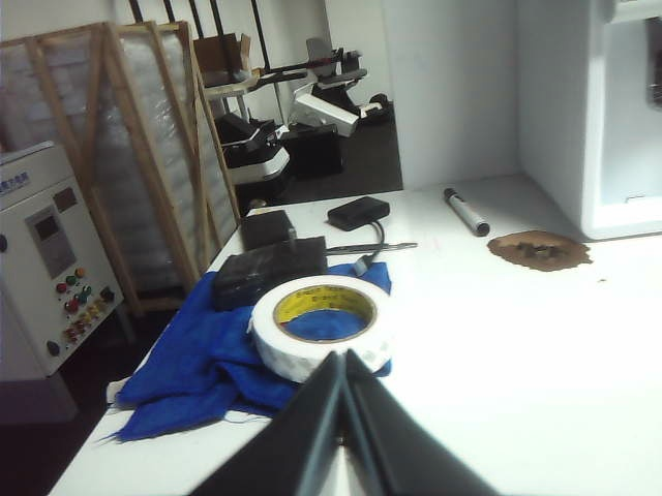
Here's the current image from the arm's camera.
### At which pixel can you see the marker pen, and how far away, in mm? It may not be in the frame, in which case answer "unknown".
x=467, y=211, 573 mm

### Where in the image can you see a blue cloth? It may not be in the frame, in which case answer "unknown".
x=197, y=363

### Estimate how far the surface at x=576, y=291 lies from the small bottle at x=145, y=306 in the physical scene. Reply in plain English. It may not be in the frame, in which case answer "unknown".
unknown

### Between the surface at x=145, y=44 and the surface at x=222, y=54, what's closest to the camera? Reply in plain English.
The surface at x=145, y=44 is closer.

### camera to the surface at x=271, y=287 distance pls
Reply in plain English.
Around 416 mm.

